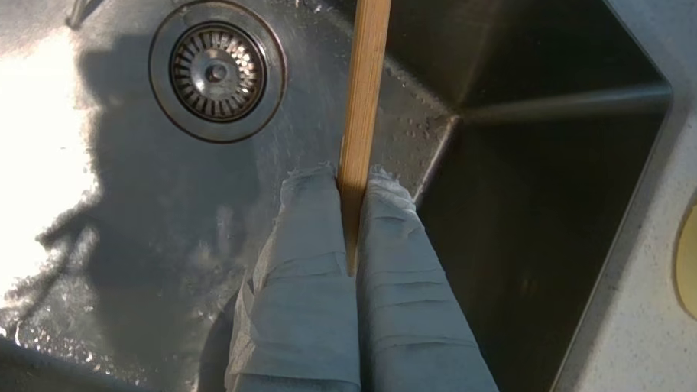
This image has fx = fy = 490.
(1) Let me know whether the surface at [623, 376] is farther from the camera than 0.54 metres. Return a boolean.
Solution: false
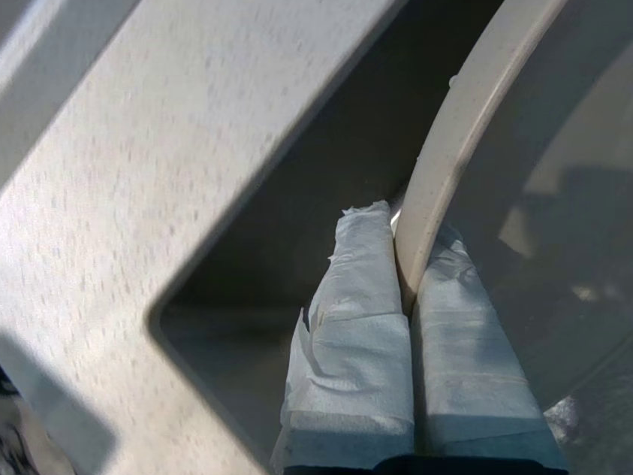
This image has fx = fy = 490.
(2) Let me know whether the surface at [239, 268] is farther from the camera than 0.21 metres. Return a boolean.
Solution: true
